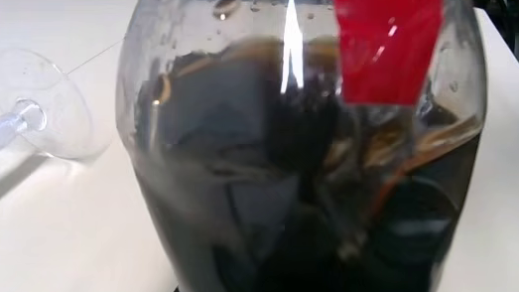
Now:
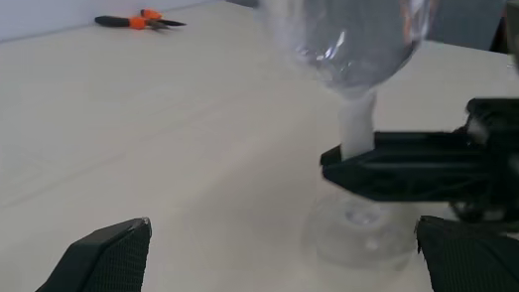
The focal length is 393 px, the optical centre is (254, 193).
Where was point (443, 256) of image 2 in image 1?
on the gripper
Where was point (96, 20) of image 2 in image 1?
out of view
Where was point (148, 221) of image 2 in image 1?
on the gripper
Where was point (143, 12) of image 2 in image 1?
out of view
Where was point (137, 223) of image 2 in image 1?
on the gripper
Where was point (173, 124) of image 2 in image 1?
out of view
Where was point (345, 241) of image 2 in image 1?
out of view
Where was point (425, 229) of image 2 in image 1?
on the gripper
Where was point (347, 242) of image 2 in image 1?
out of view
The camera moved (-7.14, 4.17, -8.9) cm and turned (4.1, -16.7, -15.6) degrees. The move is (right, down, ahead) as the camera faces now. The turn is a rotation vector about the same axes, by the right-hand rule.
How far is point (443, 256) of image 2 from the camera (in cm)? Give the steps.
Same point in image 1: it moves with the camera, so can't triangulate
Depth by eye: about 9.0 cm
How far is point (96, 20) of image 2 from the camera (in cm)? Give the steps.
Same point in image 1: out of view, so can't triangulate
Depth by eye: about 66.1 cm
